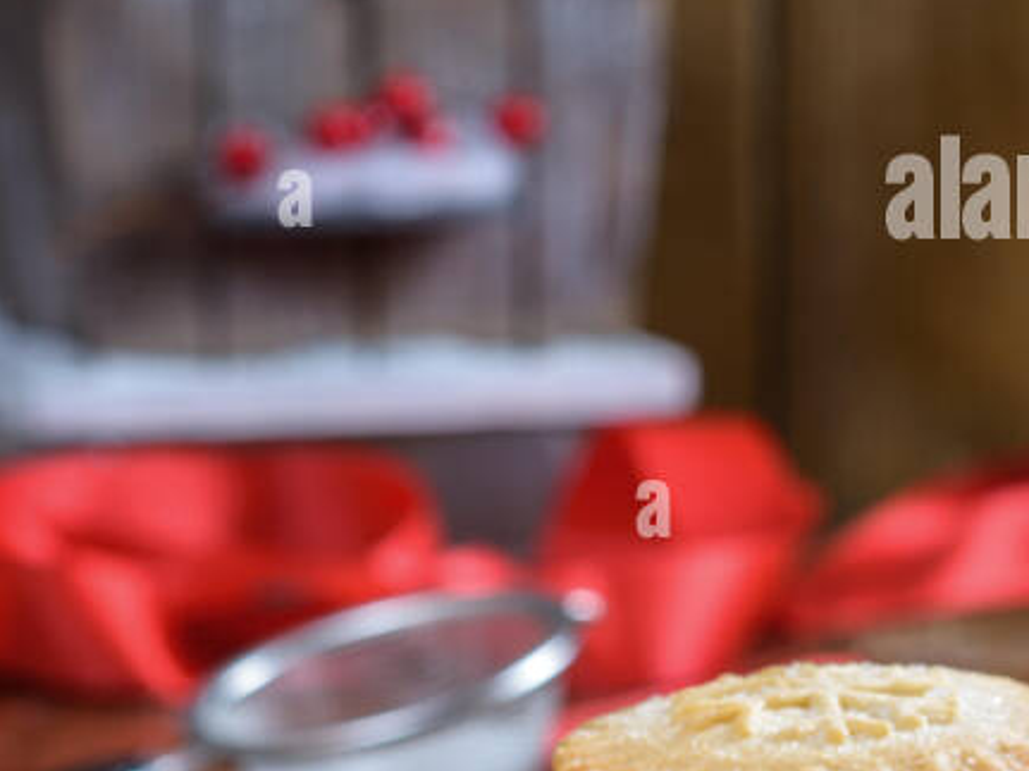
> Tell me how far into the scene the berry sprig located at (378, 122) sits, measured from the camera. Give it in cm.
About 111.3 cm from the camera.
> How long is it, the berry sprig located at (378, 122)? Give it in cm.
About 6.4 cm.
